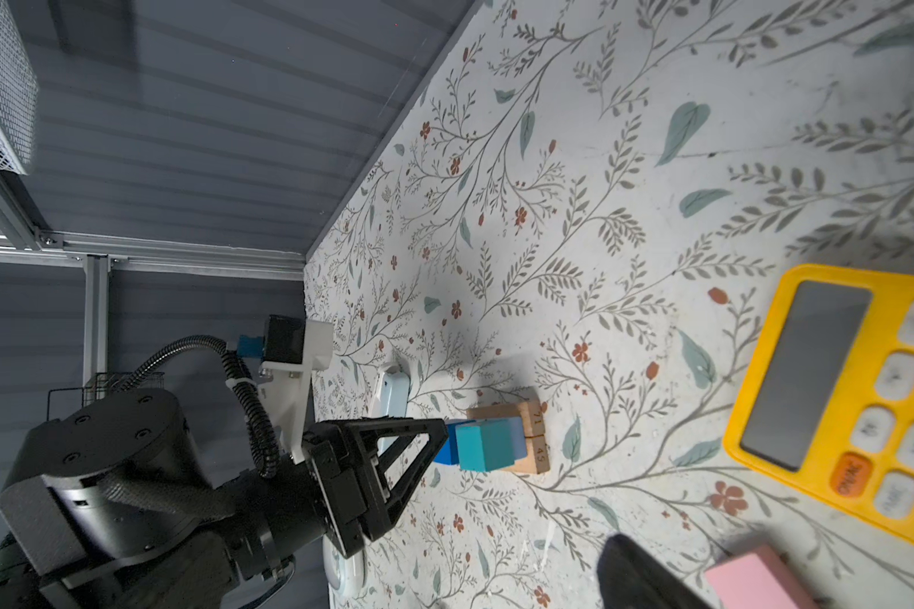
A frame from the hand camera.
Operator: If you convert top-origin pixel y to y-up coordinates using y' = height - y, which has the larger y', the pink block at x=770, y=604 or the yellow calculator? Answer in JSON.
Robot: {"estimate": "the yellow calculator"}
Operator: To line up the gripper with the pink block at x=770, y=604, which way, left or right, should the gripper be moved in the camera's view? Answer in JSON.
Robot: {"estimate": "right"}
